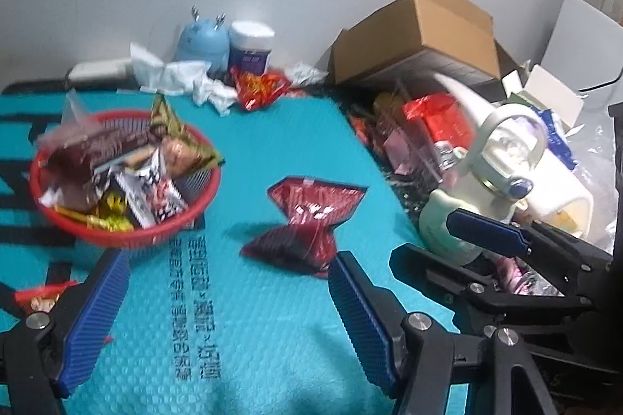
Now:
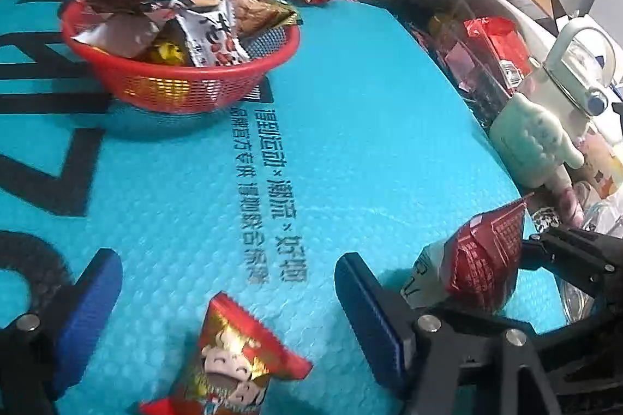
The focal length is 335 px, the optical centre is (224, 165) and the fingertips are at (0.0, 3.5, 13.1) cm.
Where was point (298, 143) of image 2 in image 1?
[222, 264]
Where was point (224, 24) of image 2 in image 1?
[155, 178]
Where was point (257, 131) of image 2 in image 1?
[188, 259]
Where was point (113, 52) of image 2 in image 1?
[71, 207]
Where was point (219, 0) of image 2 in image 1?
[153, 150]
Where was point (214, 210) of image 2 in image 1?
[152, 327]
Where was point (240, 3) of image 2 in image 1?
[170, 151]
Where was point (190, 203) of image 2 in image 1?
[135, 323]
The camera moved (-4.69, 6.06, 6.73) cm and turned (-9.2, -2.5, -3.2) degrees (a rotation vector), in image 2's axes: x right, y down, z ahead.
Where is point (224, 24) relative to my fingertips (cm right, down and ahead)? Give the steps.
Match in image 1: (155, 178)
Lens distortion: too large to triangulate
Estimated depth: about 22.0 cm
Right of the camera: about 0.0 cm
Down from the camera: about -9.9 cm
Offset = (right, down, depth) - fingertips = (0.0, -9.9, 22.0) - (0.0, 3.5, 13.1) = (0.0, -13.4, 8.9) cm
Between the fingers? no
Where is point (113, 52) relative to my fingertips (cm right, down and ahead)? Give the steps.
Match in image 1: (71, 207)
Lens distortion: too large to triangulate
Estimated depth: about 20.0 cm
Right of the camera: about -7.2 cm
Down from the camera: about -7.3 cm
Offset = (right, down, depth) - fingertips = (-7.2, -7.3, 20.0) - (0.0, 3.5, 13.1) = (-7.2, -10.8, 6.9) cm
Between the fingers? no
